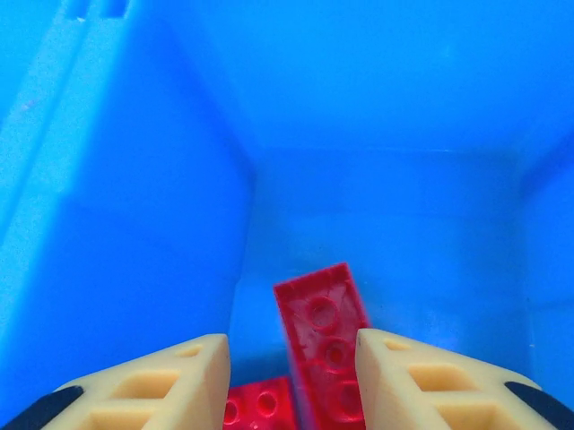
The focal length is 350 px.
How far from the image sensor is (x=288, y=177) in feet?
0.59

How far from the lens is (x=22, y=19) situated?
0.12 m

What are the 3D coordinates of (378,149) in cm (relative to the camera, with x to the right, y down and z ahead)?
(4.5, -3.3, 17.3)

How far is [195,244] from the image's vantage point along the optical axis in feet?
0.41

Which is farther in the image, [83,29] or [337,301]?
[337,301]

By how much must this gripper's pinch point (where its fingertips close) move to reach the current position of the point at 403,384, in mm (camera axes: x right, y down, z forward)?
(20, -5, -31)

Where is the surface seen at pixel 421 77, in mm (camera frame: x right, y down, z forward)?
(49, -51, 129)

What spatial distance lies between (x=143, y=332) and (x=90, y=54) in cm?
7.3

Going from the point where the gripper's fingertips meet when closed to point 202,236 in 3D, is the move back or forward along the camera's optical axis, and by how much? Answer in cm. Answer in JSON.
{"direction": "forward", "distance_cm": 3.5}

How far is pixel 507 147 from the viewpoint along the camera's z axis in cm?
15.7

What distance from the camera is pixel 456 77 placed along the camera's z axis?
0.13 m

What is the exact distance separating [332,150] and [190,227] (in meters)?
0.09

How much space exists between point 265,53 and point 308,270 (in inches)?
3.72

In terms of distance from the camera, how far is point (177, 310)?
114 millimetres

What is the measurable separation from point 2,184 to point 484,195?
0.17m

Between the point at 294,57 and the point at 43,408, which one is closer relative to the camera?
the point at 43,408

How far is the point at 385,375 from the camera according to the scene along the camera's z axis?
2.66 inches

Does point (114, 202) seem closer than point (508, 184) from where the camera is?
Yes

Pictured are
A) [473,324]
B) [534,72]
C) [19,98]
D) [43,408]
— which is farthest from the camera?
[473,324]

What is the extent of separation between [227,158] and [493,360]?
0.14 meters

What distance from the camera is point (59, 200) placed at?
0.07 m

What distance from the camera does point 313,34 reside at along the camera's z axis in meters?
0.12

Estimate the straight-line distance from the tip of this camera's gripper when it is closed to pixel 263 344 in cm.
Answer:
6.8

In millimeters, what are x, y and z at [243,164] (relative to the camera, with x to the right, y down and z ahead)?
(-21, -23, 161)

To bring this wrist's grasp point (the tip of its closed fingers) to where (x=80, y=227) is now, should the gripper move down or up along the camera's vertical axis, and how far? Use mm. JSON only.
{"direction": "up", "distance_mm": 33}

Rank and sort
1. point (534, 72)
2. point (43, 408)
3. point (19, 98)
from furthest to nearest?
point (534, 72) > point (19, 98) > point (43, 408)

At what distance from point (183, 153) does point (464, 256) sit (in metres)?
0.12
